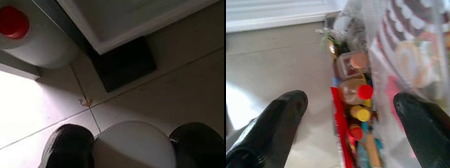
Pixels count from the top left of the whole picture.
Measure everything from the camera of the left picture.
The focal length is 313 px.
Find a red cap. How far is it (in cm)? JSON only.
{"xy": [12, 21], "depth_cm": 41.6}
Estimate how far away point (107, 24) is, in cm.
53.3
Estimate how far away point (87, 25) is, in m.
0.420
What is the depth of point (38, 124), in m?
0.681
